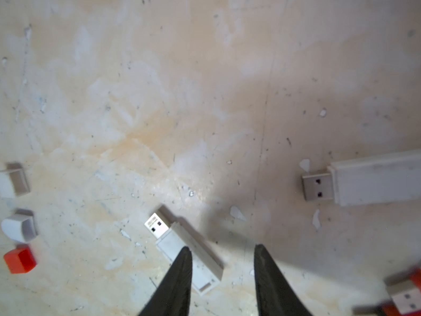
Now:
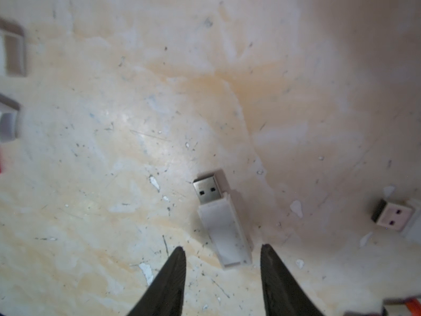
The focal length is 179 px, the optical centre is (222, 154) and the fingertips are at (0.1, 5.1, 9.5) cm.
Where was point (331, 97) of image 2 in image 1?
[209, 112]
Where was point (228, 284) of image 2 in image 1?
[222, 309]
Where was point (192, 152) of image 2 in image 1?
[138, 199]
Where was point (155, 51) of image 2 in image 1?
[87, 141]
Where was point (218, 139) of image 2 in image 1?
[150, 181]
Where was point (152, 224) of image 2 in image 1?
[138, 270]
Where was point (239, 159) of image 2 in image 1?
[171, 190]
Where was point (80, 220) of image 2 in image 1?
[92, 285]
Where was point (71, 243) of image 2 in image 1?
[93, 307]
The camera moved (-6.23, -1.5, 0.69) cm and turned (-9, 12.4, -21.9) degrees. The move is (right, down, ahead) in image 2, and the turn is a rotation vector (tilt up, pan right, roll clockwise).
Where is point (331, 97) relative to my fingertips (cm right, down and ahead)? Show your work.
Same point in image 1: (209, 112)
Lens distortion: small
Corrected for the turn = (209, 112) rotated by (9, -12.4, 21.9) degrees = (192, 70)
Parallax in x = 192 - 331 = -139 px
Pixels from centre = 192 - 222 = -30 px
Depth = (focal length × move right - pixels from centre × move ahead) / parallax = (179 × (-6.23) - (-30) × 0.69) / (-139) = (-1115.17 - (-20.7)) / (-139) = -1094.47 / (-139) = 7.9 cm
Right of the camera = (x - centre x) × depth / focal length = (331 - 222) × 7.9 / 179 = 4.8 cm
Down from the camera = (y - centre y) × depth / focal length = (97 - 154) × 7.9 / 179 = -2.5 cm
From the fingertips = (right, down, depth) - fingertips = (4.8, -2.5, 7.9) - (0.1, 5.1, 9.5) = (4.7, -7.6, -1.6) cm
Would the fingertips close on that exact spot? no
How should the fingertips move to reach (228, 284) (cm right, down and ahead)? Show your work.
Same point in image 1: (222, 309)
Lens distortion: small
Corrected for the turn = (222, 309) rotated by (9, -12.4, 21.9) degrees = (135, 255)
Parallax in x = 135 - 228 = -93 px
Pixels from centre = 135 - 222 = -87 px
Depth = (focal length × move right - pixels from centre × move ahead) / parallax = (179 × (-6.23) - (-87) × 0.69) / (-93) = (-1115.17 - (-60.03)) / (-93) = -1055.14 / (-93) = 11.3 cm
Right of the camera ≈ 0.4 cm
Down from the camera ≈ 7.6 cm
From the fingertips = (right, down, depth) - fingertips = (0.4, 7.6, 11.3) - (0.1, 5.1, 9.5) = (0.3, 2.5, 1.8) cm
Would the fingertips close on that exact spot? no
